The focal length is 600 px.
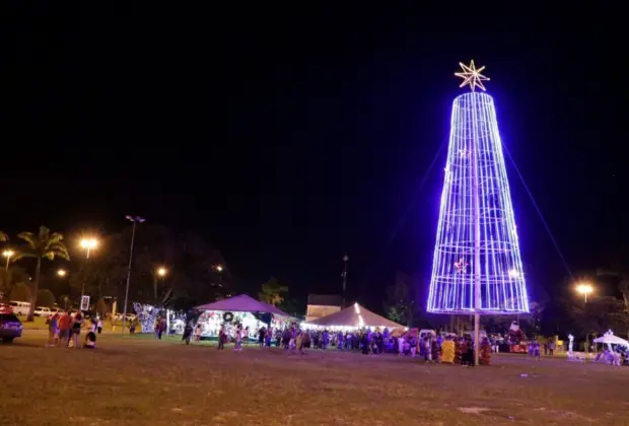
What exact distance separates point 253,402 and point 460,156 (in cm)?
2284

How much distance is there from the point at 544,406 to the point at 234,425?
8.48m

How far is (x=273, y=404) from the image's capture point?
507 inches

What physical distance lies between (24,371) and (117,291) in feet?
177

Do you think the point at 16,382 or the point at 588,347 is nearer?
the point at 16,382

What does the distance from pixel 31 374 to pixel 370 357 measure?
2202 cm

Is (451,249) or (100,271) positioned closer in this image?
(451,249)

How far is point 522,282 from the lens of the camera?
29.7m

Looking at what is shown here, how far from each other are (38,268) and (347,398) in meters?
54.9

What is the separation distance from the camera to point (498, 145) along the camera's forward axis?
32.0 meters

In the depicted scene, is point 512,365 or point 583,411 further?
point 512,365

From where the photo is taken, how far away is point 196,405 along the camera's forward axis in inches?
476

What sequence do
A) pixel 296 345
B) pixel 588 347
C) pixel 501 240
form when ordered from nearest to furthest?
pixel 501 240, pixel 296 345, pixel 588 347

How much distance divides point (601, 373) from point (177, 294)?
51.0 metres

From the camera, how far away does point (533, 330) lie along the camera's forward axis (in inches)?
2906

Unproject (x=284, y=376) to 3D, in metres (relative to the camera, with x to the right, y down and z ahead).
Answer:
(-0.96, 5.26, 19.36)

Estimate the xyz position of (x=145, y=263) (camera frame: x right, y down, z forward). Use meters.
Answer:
(-19.09, 5.68, 68.12)

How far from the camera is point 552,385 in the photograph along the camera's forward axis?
67.6ft

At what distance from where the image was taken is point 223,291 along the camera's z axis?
3063 inches

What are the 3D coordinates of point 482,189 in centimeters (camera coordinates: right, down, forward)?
(912, -129, 3272)

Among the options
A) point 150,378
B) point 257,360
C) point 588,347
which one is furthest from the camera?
point 588,347

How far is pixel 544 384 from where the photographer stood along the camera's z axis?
20.8 metres

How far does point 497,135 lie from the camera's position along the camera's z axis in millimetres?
32188
